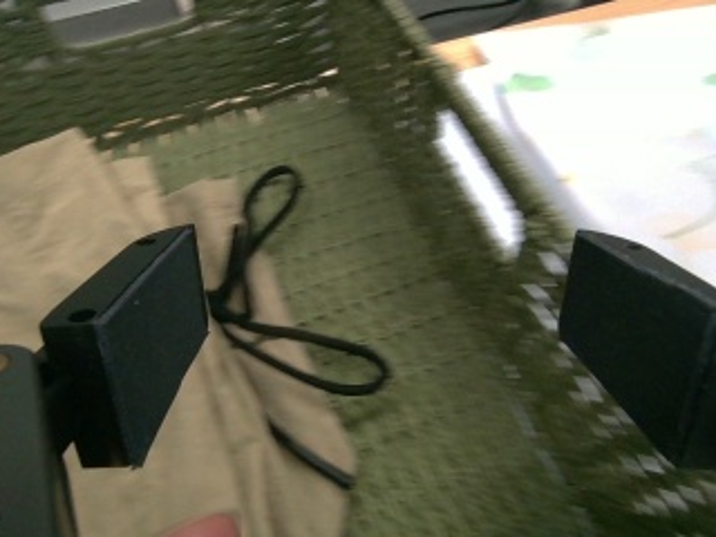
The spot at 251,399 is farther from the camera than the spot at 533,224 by 0.03 m.
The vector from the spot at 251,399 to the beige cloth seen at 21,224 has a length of 0.13 m.
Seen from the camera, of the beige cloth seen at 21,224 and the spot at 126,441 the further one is the beige cloth seen at 21,224.
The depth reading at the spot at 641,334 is 0.09 m.
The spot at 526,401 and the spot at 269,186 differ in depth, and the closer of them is the spot at 526,401.
